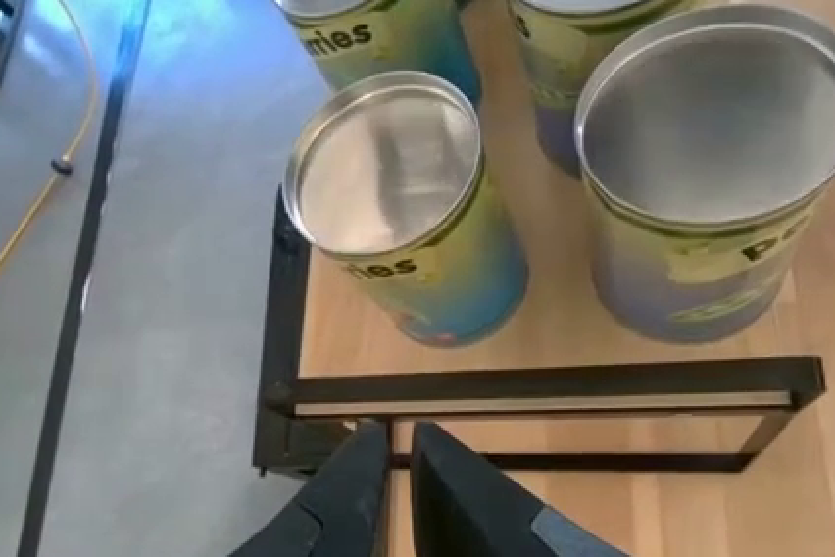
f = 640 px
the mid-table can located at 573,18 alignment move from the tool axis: right by 6.4 centimetres, then up by 8.3 centimetres
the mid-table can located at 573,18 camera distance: 19.7 centimetres
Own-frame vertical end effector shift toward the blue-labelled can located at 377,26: up
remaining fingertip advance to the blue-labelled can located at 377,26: 17.2 centimetres
